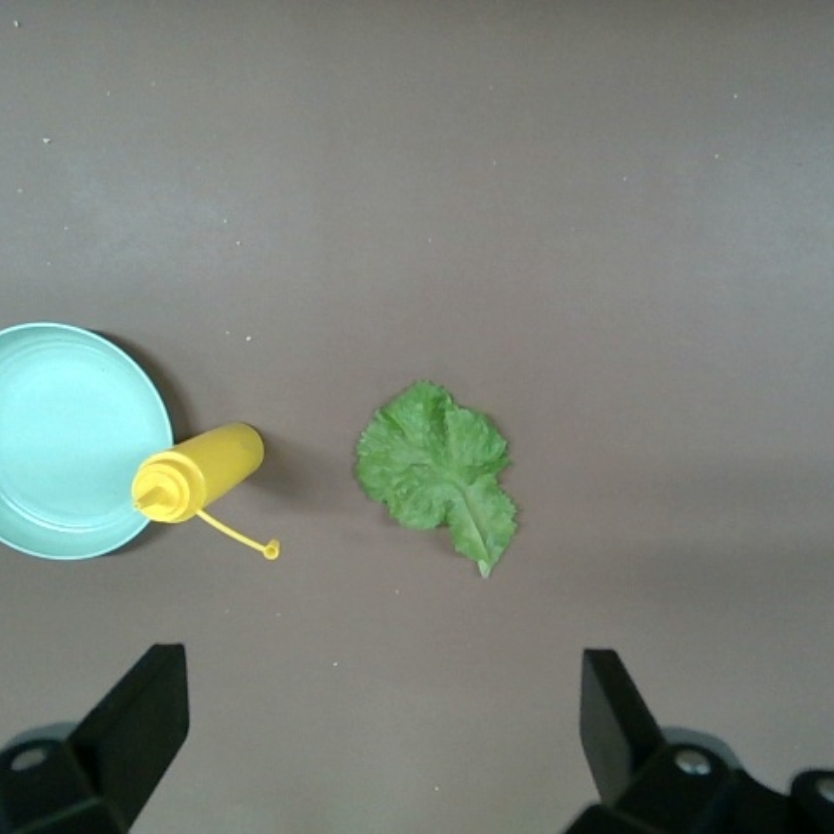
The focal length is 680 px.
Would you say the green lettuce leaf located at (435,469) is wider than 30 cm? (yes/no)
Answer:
No
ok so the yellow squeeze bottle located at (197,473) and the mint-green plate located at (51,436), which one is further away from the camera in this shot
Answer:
The mint-green plate
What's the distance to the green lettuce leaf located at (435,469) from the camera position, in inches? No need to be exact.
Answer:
22 in
